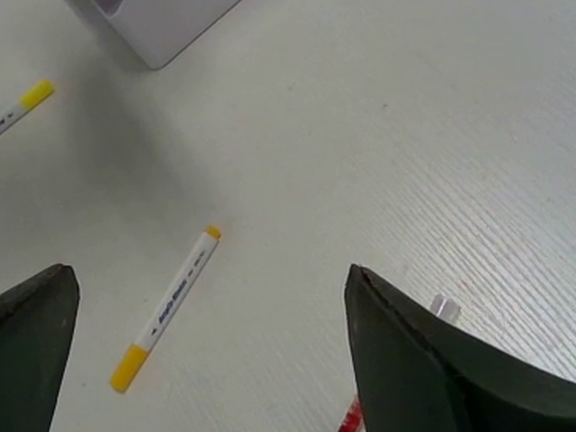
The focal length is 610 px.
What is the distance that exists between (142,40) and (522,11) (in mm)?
264

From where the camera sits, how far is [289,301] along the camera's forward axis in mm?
377

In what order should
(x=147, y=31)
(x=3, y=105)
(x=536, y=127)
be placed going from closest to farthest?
(x=536, y=127), (x=147, y=31), (x=3, y=105)

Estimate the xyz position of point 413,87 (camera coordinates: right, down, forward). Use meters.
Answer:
(0.082, -0.086, 0.409)

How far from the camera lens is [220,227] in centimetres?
41.0

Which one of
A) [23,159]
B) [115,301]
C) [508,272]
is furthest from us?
[23,159]

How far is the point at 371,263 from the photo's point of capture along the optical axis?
372mm

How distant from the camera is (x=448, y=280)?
357mm

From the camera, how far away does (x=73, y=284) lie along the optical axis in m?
0.145

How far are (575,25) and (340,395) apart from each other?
0.272 metres

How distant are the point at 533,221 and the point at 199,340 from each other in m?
0.212

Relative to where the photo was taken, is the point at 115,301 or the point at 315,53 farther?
the point at 315,53

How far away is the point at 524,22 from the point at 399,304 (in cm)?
34.6

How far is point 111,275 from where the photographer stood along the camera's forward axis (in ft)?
1.376

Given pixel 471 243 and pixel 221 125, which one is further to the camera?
pixel 221 125

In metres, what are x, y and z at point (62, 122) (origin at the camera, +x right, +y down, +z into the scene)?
(-0.187, -0.078, 0.488)

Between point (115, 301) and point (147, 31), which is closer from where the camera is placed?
point (115, 301)

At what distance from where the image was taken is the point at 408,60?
418 millimetres

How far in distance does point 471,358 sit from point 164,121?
0.397 m

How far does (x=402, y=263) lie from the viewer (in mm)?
367

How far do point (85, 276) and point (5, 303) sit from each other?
330mm

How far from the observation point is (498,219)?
0.361 metres

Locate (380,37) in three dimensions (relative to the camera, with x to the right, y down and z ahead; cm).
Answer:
(6.5, -12.5, 43.1)
